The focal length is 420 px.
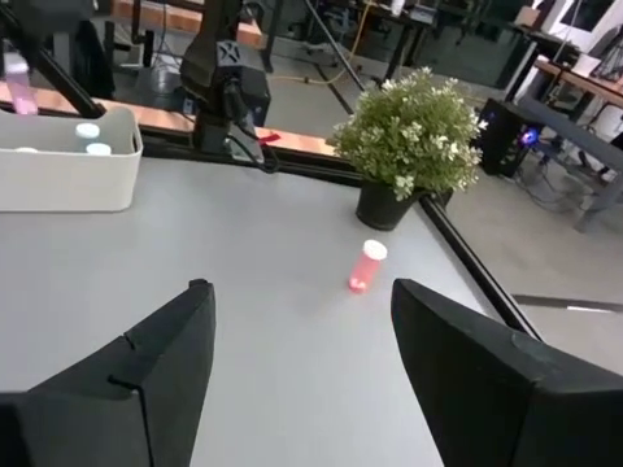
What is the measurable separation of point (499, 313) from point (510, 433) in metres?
0.529

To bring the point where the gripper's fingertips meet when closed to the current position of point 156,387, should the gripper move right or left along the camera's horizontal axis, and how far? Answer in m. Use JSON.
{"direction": "left", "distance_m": 0.025}

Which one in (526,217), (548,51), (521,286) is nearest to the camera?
(521,286)

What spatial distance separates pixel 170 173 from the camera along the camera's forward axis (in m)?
0.578

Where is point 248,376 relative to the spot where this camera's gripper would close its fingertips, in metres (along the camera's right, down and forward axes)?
(-0.056, 0.107, 0.256)

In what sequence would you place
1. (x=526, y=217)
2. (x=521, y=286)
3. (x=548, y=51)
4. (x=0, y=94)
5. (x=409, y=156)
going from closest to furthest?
(x=409, y=156) < (x=0, y=94) < (x=521, y=286) < (x=526, y=217) < (x=548, y=51)

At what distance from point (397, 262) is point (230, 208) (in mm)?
233

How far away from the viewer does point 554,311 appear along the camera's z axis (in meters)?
2.057

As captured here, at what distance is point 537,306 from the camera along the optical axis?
205.7 centimetres

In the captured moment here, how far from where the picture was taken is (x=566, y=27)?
11.304 feet

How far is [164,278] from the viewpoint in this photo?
42.3cm

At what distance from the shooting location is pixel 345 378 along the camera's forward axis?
0.397m

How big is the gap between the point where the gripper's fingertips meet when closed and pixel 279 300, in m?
0.347

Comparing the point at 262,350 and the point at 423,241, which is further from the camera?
the point at 423,241

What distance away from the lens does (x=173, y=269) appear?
43.7 centimetres

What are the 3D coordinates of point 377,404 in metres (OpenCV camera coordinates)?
(0.057, 0.152, 0.385)

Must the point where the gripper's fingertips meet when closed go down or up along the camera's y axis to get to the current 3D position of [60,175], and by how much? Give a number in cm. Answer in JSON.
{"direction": "up", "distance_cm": 7.8}

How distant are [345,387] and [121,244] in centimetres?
27.5

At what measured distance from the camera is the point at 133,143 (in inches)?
20.47

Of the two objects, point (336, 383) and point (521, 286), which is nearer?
point (336, 383)

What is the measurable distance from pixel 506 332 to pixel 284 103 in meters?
3.203

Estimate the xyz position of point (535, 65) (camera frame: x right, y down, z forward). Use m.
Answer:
(1.713, -1.294, 3.387)

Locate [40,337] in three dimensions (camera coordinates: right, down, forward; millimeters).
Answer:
(-224, 87, 330)

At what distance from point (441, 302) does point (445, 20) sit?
4.883m

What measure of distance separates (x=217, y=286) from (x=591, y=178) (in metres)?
3.210

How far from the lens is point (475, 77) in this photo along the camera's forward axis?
15.340ft
